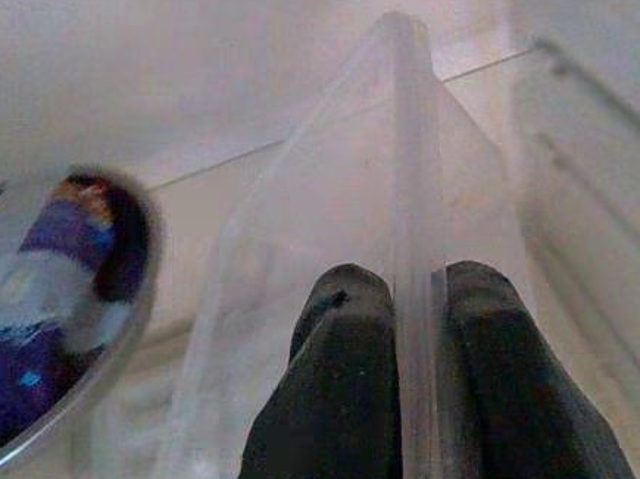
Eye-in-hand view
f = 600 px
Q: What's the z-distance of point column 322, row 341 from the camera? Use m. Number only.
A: 0.070
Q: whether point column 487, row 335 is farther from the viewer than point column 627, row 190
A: No.
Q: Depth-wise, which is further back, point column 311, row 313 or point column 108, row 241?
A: point column 108, row 241
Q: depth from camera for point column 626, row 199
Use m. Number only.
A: 0.248
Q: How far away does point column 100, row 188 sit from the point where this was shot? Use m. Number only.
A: 0.245
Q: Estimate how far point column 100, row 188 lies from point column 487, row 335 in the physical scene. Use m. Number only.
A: 0.210
